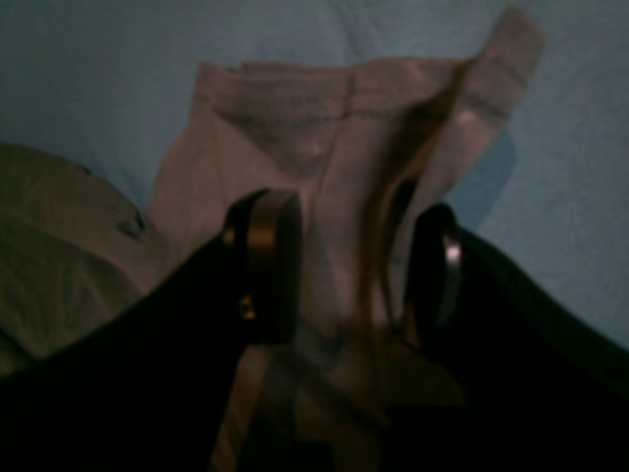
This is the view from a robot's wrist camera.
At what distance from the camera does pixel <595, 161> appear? approximately 3.2in
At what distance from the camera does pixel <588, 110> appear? approximately 3.2in
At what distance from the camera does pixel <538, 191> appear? approximately 3.5in
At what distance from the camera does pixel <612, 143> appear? approximately 3.1in
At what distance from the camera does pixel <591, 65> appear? approximately 3.2in
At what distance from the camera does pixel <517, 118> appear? approximately 3.6in
